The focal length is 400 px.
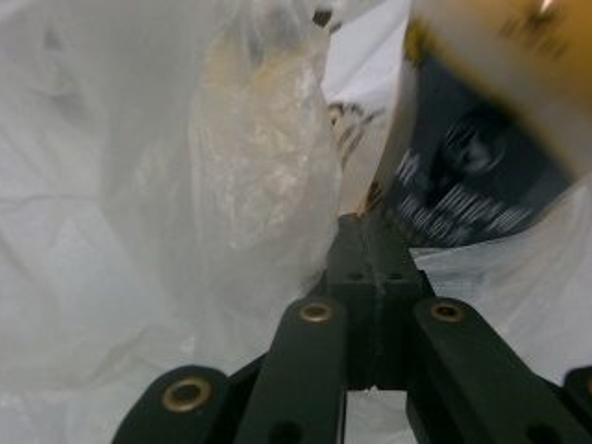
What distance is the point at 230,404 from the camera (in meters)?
0.056

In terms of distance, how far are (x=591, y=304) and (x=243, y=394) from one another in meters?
0.175

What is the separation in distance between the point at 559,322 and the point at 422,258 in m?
0.089

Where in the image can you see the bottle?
[557, 84]

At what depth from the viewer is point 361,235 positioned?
10.5 centimetres

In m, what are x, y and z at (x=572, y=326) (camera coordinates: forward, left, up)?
(0.164, -0.118, -0.045)

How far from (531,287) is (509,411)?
139 millimetres

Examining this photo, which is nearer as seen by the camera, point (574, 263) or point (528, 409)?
point (528, 409)

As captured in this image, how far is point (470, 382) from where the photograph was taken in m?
0.052

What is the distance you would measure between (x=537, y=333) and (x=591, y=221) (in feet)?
0.216

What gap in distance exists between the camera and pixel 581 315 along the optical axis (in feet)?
0.544

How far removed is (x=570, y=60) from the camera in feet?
0.255

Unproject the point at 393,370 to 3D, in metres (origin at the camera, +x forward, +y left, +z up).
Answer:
(0.075, -0.019, -0.028)

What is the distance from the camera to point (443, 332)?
0.063 meters

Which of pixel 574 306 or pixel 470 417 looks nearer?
pixel 470 417

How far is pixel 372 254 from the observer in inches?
3.56

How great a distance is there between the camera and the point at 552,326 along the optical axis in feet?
0.537

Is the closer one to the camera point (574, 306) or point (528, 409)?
point (528, 409)
